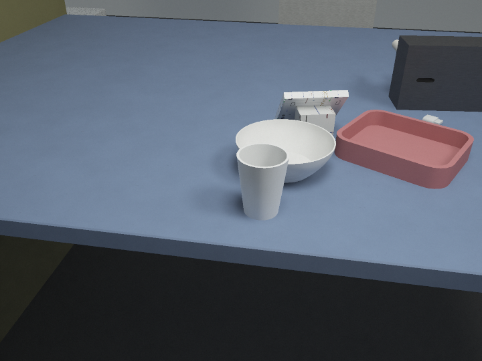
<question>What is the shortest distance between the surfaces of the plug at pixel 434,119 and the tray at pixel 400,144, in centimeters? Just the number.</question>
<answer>7.0</answer>
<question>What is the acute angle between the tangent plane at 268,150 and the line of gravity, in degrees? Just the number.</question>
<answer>7</answer>
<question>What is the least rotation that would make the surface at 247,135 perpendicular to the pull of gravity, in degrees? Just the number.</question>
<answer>66</answer>
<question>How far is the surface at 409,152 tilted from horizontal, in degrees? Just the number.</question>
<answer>0</answer>
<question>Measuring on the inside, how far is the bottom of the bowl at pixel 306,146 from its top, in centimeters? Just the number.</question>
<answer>4.5</answer>
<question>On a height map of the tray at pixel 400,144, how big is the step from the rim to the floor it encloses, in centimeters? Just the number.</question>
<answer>2.7</answer>
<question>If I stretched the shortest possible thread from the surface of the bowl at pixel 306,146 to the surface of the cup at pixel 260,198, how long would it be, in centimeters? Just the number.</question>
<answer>1.6</answer>
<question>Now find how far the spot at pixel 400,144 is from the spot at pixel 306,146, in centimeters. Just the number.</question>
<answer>16.5</answer>
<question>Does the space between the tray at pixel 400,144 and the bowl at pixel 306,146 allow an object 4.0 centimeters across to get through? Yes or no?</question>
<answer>No.</answer>
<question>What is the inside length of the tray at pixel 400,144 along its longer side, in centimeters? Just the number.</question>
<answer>17.1</answer>
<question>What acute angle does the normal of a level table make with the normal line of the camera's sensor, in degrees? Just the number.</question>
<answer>59</answer>
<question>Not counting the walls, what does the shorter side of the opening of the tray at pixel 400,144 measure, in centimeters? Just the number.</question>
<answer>13.9</answer>
